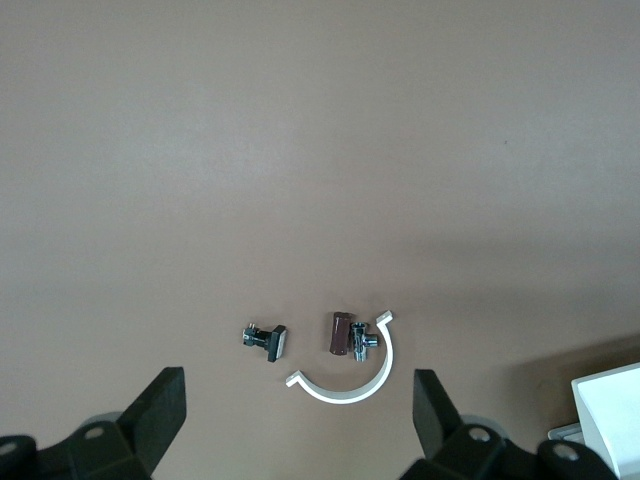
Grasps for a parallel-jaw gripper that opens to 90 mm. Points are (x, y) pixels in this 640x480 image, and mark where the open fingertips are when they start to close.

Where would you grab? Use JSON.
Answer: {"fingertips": [[362, 374], [377, 395]]}

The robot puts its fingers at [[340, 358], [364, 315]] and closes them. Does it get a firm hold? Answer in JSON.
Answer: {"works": true}

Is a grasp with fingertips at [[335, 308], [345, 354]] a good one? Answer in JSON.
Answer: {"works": true}

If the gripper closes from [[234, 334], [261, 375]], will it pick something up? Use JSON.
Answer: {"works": false, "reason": "slips"}

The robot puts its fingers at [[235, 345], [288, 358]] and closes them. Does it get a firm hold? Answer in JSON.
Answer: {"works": true}

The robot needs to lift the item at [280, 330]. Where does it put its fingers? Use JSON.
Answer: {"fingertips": [[271, 364], [274, 317]]}

